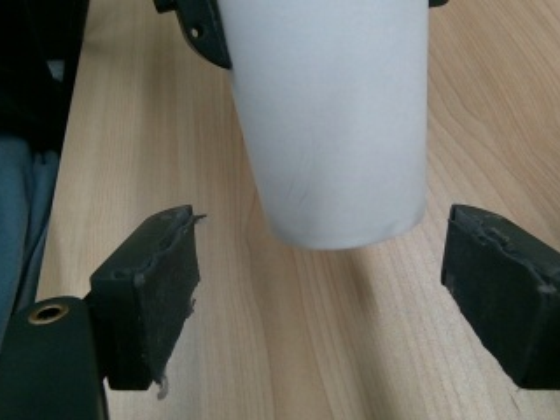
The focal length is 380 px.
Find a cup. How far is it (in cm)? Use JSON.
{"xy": [329, 55], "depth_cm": 9.1}
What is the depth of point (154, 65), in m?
0.285
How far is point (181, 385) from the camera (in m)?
0.163
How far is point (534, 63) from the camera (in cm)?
23.2
